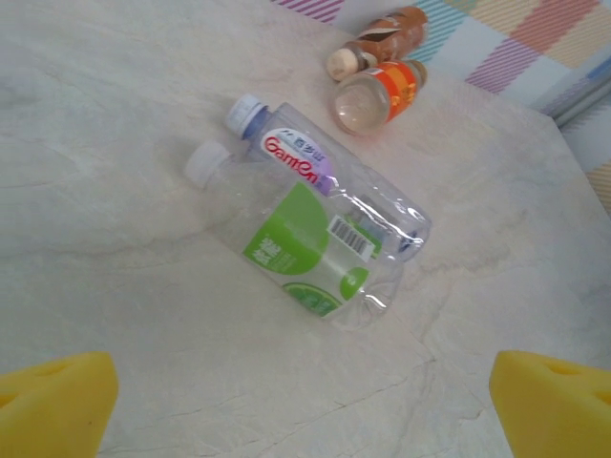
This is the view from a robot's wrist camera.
**Question:** To get the brown bottle located at <393, 35> straight ahead of the gripper, up or down in its camera view?
**Answer:** up

**Question:** The white cap located at <211, 155>: nearer than 12 centimetres to the end effector's fingertips? (yes/no)
**Answer:** no

**Question:** In the direction the fingers point, how far is the brown bottle located at <393, 35> ahead of the jaws (cm)?
**Answer:** 42.2

**Question:** Before grasping the brown bottle located at <393, 35>, does the gripper need to go left? (yes/no)
**Answer:** no

